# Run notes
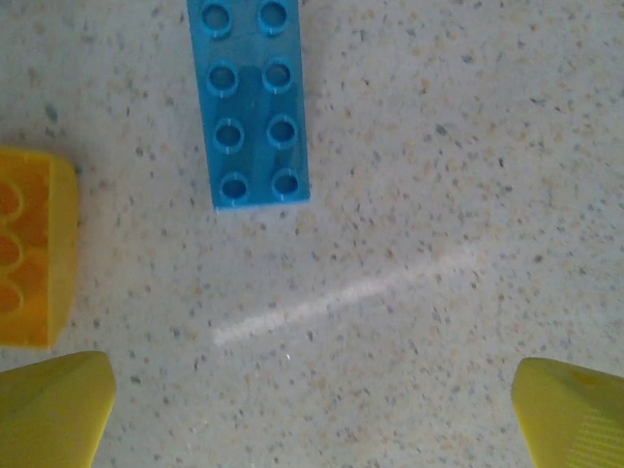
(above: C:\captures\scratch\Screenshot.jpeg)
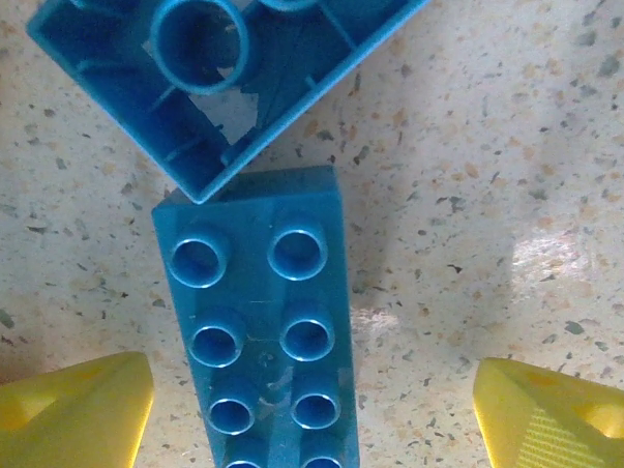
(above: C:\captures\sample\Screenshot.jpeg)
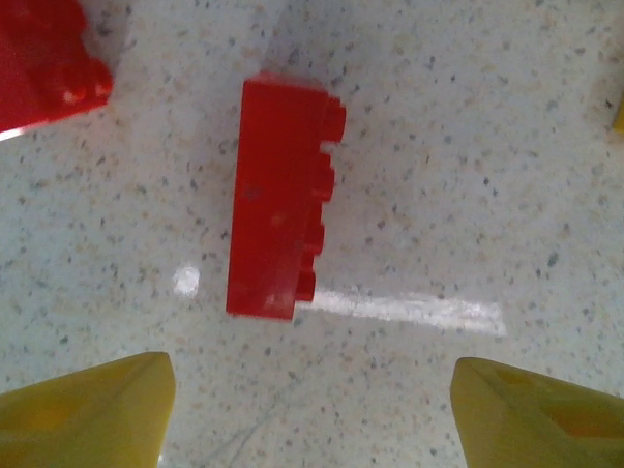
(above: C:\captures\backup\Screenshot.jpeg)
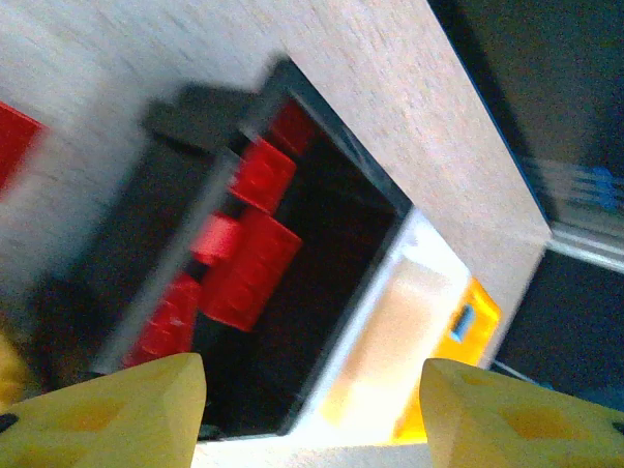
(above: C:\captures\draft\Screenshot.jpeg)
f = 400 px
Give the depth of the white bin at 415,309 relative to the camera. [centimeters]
32.2
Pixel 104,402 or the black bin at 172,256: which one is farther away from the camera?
black bin at 172,256
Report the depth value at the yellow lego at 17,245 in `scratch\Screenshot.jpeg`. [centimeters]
12.0
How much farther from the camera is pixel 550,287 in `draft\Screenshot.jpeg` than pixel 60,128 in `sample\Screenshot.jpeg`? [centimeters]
64.8
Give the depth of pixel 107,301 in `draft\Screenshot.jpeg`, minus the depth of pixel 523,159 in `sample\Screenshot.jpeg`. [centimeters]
6.3
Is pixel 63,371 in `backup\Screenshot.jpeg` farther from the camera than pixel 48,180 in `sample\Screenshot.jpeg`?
yes
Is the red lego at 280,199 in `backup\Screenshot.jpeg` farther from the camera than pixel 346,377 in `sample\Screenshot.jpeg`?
yes
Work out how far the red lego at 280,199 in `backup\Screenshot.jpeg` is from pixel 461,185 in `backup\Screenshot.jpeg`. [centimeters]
6.5
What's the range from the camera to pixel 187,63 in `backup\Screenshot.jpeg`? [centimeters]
11.4
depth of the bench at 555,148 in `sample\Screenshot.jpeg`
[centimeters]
8.0
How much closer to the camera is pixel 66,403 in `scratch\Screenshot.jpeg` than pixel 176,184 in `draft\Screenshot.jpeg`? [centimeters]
7.3
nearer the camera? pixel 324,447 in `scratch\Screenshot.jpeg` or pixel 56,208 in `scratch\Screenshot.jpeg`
pixel 56,208 in `scratch\Screenshot.jpeg`
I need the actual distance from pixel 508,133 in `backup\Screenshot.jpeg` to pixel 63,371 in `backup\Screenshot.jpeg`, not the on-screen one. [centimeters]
18.8
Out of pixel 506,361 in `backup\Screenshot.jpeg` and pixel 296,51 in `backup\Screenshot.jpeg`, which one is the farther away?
pixel 506,361 in `backup\Screenshot.jpeg`
